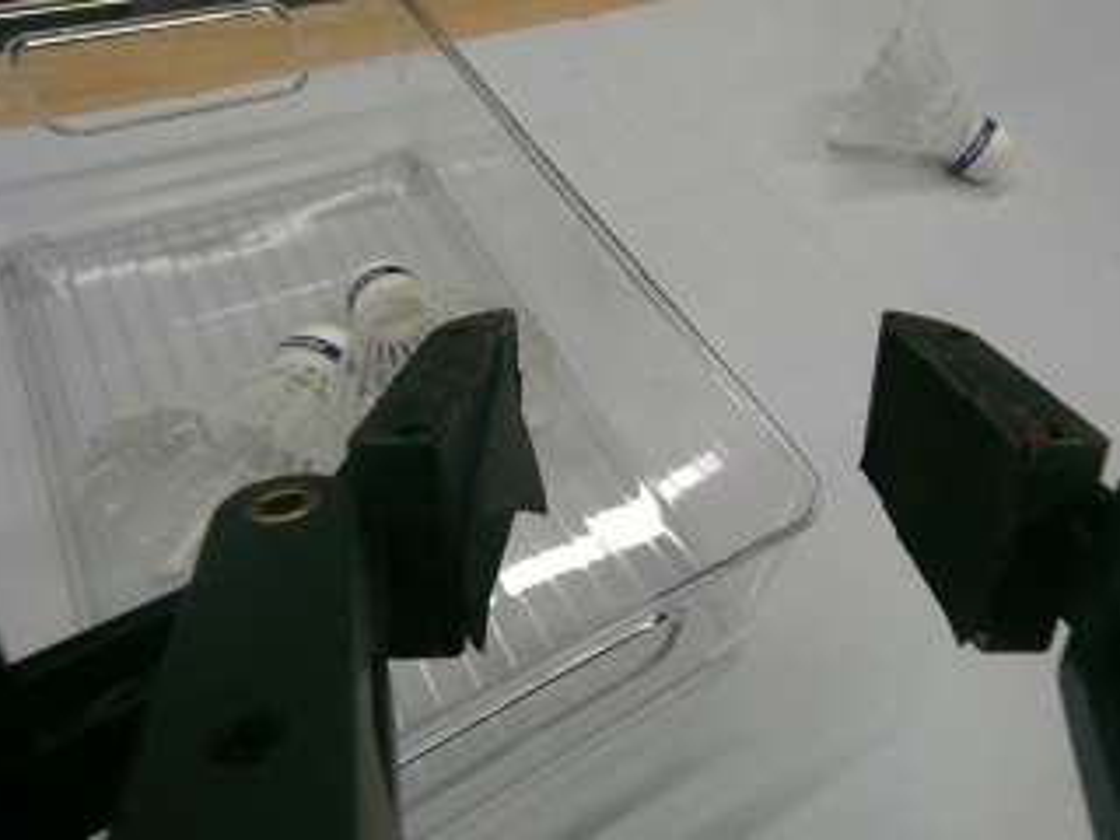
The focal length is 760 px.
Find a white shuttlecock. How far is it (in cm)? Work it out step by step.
Pixel: (908, 117)
Endpoints: (866, 73), (1010, 160)
Apparent size = sqrt((1010 - 866)^2 + (160 - 73)^2) = 168 px
True size ≈ 7.7 cm
Distance = focal length * true size / apparent size = 760 * 7.7 / 168 = 34.8 cm
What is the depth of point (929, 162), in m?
0.367
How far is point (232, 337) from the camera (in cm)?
25.8
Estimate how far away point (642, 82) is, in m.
0.382
